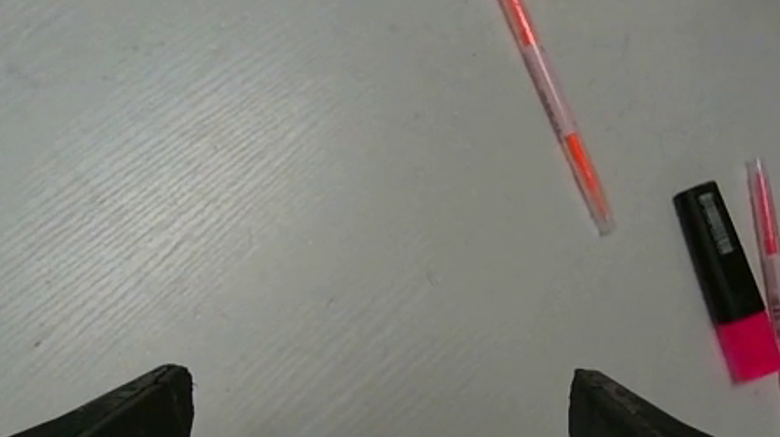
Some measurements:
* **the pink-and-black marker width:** 3 centimeters
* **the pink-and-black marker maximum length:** 10 centimeters
